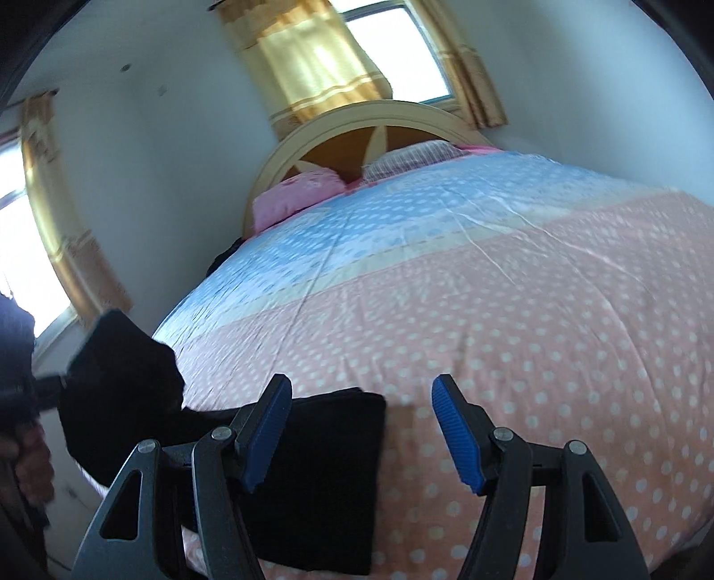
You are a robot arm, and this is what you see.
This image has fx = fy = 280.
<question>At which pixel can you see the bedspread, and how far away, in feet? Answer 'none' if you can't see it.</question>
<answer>column 535, row 334, 0.6 ft</answer>
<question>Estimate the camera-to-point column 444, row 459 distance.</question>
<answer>0.5 ft</answer>
